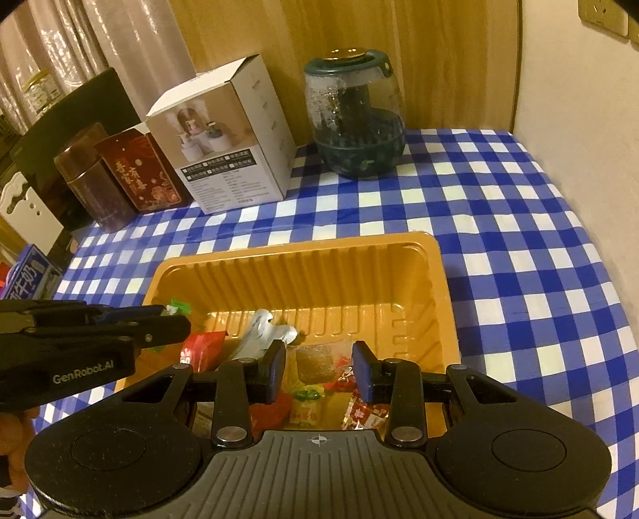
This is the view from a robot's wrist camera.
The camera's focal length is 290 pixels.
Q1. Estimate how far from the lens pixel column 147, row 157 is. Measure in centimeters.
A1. 37.0 centimeters.

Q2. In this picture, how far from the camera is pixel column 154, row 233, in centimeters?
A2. 43.1 centimeters.

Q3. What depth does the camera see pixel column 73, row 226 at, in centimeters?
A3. 72.5 centimeters.

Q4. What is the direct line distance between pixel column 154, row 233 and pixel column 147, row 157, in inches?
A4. 5.0 inches.

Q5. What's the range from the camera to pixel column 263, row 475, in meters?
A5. 0.045 meters.

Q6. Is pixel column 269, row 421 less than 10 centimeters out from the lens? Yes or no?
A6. No.

